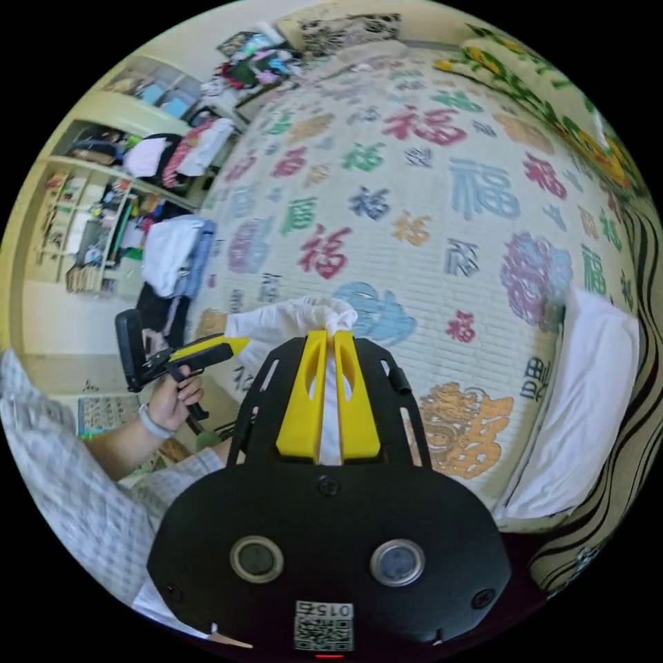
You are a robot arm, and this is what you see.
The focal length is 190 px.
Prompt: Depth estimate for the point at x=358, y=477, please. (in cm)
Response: Around 4.6 cm.

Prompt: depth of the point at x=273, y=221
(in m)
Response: I'd estimate 0.405 m.

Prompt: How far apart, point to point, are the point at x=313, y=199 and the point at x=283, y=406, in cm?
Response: Around 42.9 cm, point to point.

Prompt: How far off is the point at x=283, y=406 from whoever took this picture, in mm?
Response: Looks like 73 mm.

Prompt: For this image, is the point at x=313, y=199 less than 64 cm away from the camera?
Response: yes

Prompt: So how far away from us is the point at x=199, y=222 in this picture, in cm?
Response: The point at x=199, y=222 sits about 42.2 cm away.

